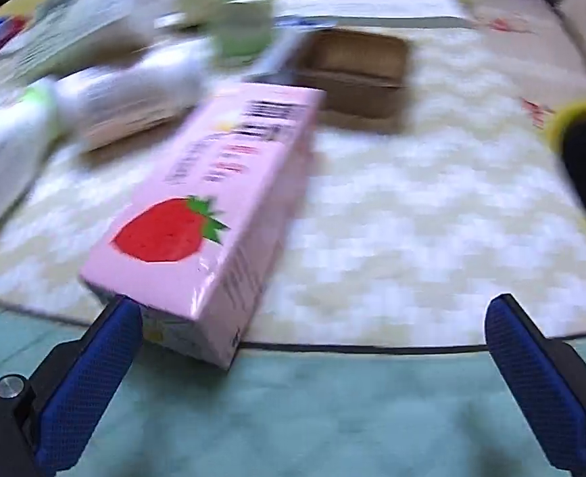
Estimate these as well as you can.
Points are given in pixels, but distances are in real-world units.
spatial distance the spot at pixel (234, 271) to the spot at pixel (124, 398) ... 6.6 cm
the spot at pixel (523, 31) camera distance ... 143.4 cm
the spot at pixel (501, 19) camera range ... 152.0 cm
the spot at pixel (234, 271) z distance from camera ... 13.0 cm
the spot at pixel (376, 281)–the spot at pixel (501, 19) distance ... 191.5 cm
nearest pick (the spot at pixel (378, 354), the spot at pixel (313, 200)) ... the spot at pixel (378, 354)
